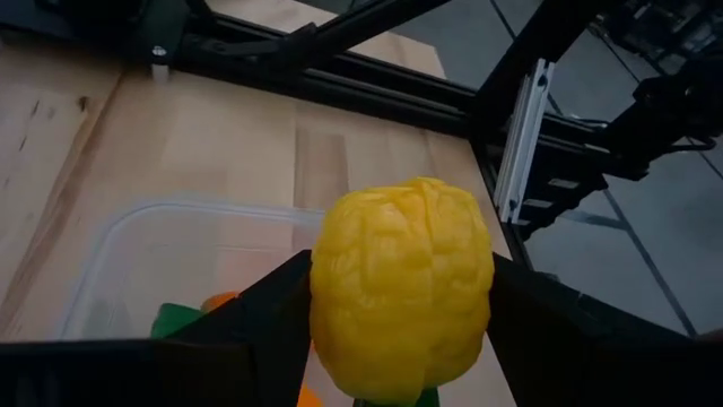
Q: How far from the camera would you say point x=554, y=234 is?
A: 1.75 m.
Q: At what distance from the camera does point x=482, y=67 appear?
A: 2.56 m.
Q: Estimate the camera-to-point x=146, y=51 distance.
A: 0.28 m.
